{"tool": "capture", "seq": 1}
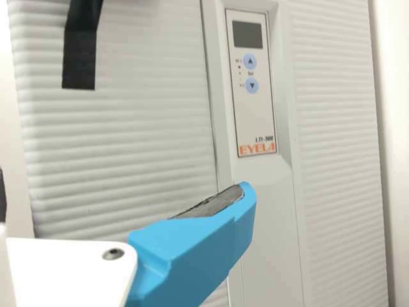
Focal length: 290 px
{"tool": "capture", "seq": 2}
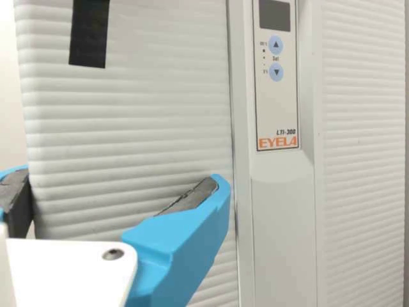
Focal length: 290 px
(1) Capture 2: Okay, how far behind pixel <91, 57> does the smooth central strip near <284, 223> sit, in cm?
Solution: ~4.9 cm
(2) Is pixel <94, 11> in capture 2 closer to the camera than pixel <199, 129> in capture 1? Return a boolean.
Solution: true
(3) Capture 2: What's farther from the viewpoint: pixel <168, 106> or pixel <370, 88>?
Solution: pixel <370, 88>
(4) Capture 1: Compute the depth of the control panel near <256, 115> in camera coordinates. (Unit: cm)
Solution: ~19.3 cm
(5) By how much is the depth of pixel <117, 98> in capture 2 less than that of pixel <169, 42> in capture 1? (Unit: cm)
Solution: 3.9 cm
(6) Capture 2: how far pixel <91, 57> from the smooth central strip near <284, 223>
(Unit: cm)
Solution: ~13.6 cm
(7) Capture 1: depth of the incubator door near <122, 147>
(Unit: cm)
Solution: ~15.7 cm
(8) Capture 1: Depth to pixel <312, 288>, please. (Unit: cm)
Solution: ~20.9 cm
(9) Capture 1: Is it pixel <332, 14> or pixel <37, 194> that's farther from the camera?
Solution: pixel <332, 14>
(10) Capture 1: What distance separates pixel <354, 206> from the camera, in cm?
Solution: ~22.5 cm
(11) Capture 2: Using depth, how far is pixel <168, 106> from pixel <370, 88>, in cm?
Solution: ~14.5 cm
